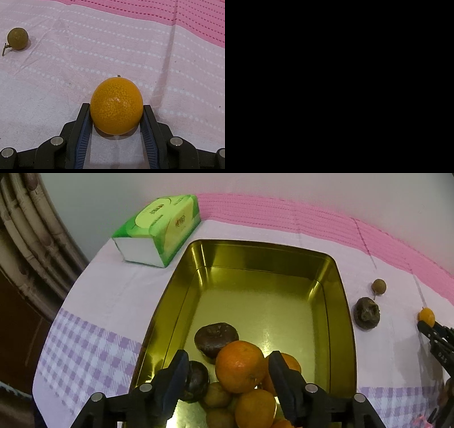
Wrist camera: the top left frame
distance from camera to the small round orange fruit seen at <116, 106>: 10 cm
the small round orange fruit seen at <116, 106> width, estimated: 3 cm
